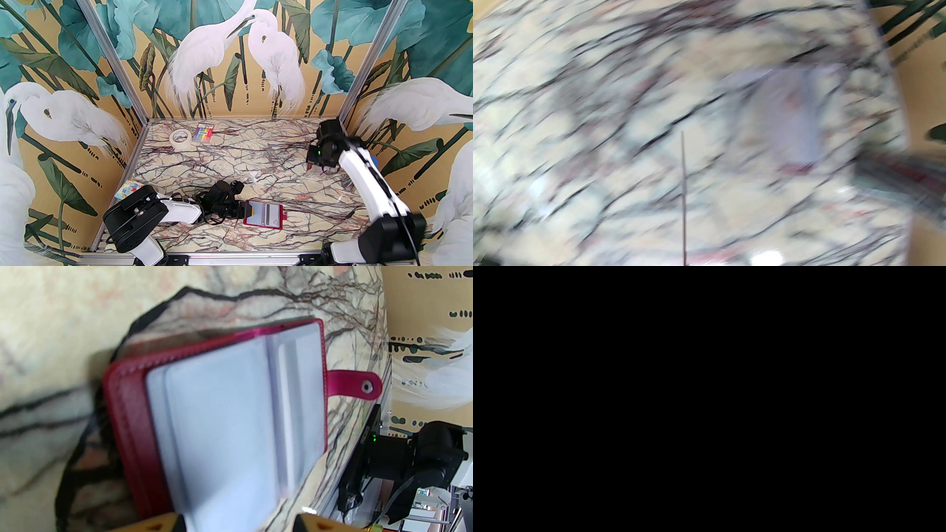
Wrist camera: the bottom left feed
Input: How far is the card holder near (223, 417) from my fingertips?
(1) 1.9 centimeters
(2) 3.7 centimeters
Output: (2)
